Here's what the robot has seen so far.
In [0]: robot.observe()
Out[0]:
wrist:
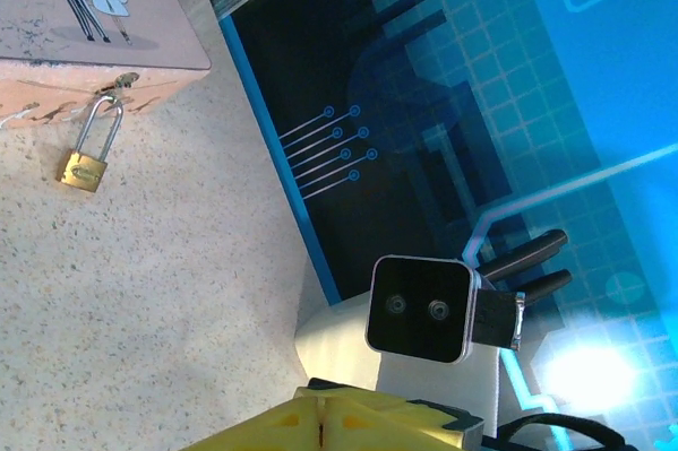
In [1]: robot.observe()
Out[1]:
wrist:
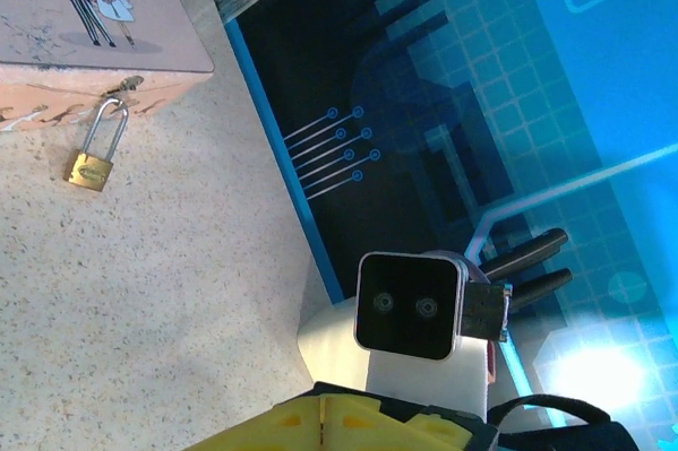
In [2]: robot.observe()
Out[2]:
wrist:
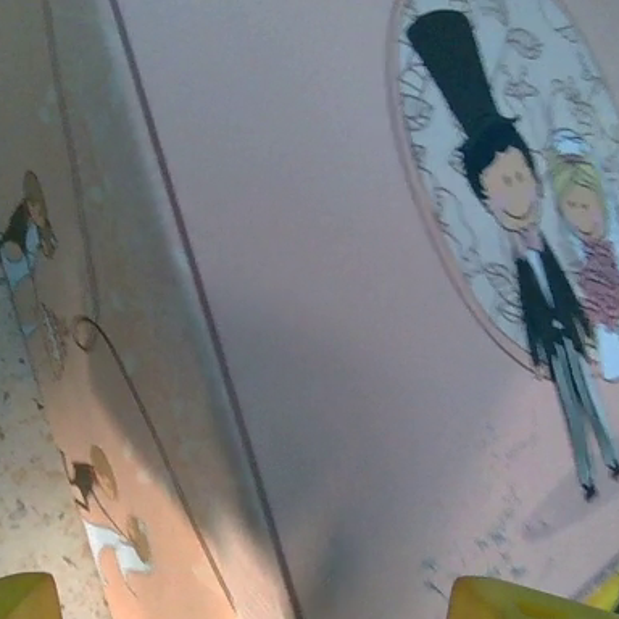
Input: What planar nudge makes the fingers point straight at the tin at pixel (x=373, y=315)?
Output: 0.9 inches right and 1.2 inches up
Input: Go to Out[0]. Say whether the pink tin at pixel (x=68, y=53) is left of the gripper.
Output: yes
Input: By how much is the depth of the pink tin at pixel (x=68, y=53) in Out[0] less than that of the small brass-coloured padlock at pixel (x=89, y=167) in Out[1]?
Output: 3.0 inches
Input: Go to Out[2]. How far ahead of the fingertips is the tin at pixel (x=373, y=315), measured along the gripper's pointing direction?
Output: approximately 1.7 inches
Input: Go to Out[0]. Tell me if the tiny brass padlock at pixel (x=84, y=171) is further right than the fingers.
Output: no
